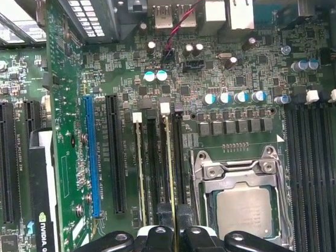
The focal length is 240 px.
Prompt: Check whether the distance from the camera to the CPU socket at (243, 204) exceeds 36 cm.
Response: No.

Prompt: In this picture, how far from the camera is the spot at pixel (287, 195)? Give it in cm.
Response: 20 cm.

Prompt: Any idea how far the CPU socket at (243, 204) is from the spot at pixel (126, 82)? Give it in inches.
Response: 5 in.

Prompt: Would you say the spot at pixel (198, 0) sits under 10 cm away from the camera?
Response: No.

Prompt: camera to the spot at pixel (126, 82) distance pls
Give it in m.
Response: 0.19 m.

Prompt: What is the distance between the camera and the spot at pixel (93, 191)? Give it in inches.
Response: 7 in.

